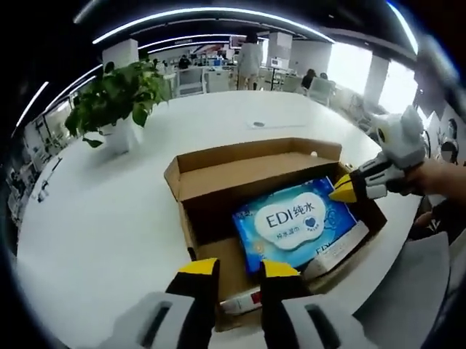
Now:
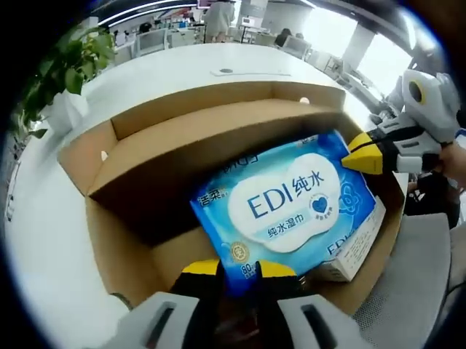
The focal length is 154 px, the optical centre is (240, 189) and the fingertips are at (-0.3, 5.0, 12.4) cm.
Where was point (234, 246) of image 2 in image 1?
[255, 243]
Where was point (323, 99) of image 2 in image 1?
[327, 152]
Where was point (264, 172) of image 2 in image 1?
[277, 202]
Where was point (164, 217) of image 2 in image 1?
[214, 225]
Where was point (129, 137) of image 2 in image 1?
[189, 172]
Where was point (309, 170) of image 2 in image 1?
[305, 202]
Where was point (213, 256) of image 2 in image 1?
[241, 248]
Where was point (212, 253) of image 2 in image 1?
[241, 246]
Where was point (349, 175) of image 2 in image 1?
[334, 205]
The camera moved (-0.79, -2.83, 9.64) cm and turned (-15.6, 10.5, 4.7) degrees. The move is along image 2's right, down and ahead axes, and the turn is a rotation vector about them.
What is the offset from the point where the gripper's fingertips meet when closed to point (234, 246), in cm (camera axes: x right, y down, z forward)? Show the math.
Match in image 1: (255, 243)
Lens distortion: small
Corrected for the turn = (255, 243) rotated by (15.6, -10.5, -4.7) degrees = (229, 199)
Disparity in y = 199 - 246 = -47 px
Pixels from centre = 199 - 189 = 10 px
Depth = (focal length · move down - pixels from centre · move ahead) / disparity = (154 · (-2.83) - 10 · 9.64) / (-47) = (-435.82 - 96.4) / (-47) = -532.22 / (-47) = 11.3 cm
Right of the camera ≈ -0.4 cm
Down from the camera ≈ 4.4 cm
Offset = (right, down, depth) - fingertips = (-0.4, 4.4, 11.3) - (-0.3, 5.0, 12.4) = (-0.1, -0.6, -1.1) cm
Between the fingers? yes
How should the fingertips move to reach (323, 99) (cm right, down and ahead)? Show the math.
Match in image 1: (327, 152)
Lens distortion: too large to triangulate
Depth ≈ 18.2 cm
Right of the camera ≈ 12.9 cm
Down from the camera ≈ -14.1 cm
Offset = (right, down, depth) - fingertips = (12.9, -14.1, 18.2) - (-0.3, 5.0, 12.4) = (13.2, -19.1, 5.8) cm
Between the fingers? no
